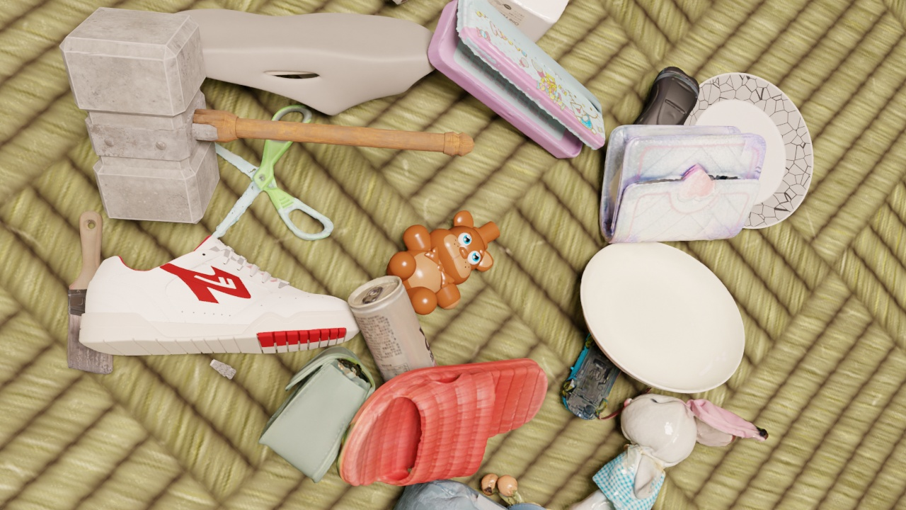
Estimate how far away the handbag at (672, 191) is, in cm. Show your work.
Edges: (601, 186), (759, 186)
True size ≈ 17.0 cm
Size in the image = 759 − 601 = 158 px
Focal length ≈ 650 px
Depth = focal length × true size ÷ size in the image = 650 × 17.0 ÷ 158 = 69.9 cm
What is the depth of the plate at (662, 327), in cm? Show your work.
Edges: (584, 318), (742, 318)
True size ≈ 16.8 cm
Size in the image = 742 − 584 = 158 px
Depth = focal length × true size ÷ size in the image = 650 × 16.8 ÷ 158 = 69.1 cm
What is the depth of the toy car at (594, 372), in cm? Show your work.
Edges: (604, 355), (574, 415)
True size ≈ 7.2 cm
Size in the image = √((604 − 574)² + (415 − 355)²) = 67 px
Depth = focal length × true size ÷ size in the image = 650 × 7.2 ÷ 67 = 69.9 cm
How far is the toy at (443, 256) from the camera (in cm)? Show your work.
Edges: (495, 224), (414, 310)
True size ≈ 12.0 cm
Size in the image = √((495 − 414)² + (310 − 224)²) = 118 px
Depth = focal length × true size ÷ size in the image = 650 × 12.0 ÷ 118 = 66.1 cm
